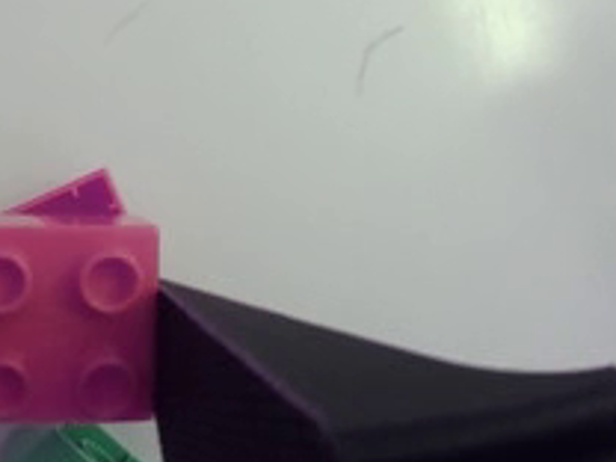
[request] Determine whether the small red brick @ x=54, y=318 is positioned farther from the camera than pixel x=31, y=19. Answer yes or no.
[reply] No.
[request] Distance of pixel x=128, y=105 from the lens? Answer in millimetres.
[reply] The camera is 149 millimetres from pixel x=128, y=105.
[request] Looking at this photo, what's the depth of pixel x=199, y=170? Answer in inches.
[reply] Estimated at 6.1 inches.
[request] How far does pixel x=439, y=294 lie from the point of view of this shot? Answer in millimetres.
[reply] Around 177 millimetres.
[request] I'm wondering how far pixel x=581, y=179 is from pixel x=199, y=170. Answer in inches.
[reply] Around 4.6 inches, point to point.
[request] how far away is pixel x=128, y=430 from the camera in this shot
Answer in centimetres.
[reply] Depth: 15.1 centimetres.
